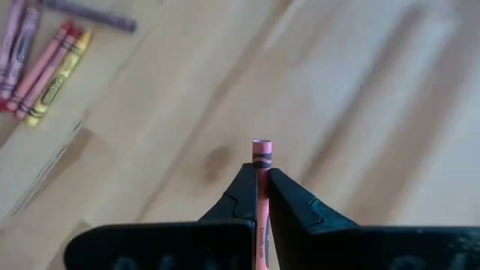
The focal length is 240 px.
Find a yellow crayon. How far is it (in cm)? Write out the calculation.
Position in the image: (39, 111)
Edge pixels: (29, 125), (91, 30)
Apparent size = √((91 - 29)² + (125 - 30)²) = 113 px
Physical size ≈ 9.5 cm
Depth = focal length × physical size / apparent size = 240 × 9.5 / 113 = 20.2 cm
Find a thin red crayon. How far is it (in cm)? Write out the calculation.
Position in the image: (76, 33)
Edge pixels: (18, 118), (79, 28)
Apparent size = √((79 - 18)² + (118 - 28)²) = 109 px
Physical size ≈ 9.1 cm
Depth = focal length × physical size / apparent size = 240 × 9.1 / 109 = 20.0 cm
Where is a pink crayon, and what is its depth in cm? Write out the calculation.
Position in the image: (27, 82)
Edge pixels: (9, 109), (71, 20)
Apparent size = √((71 - 9)² + (109 - 20)²) = 108 px
Physical size ≈ 9.0 cm
Depth = focal length × physical size / apparent size = 240 × 9.0 / 108 = 20.0 cm
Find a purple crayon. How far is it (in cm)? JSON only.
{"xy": [122, 22], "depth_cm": 21.0}
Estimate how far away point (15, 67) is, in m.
0.201
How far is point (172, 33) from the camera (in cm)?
21.1
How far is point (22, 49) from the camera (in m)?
0.203
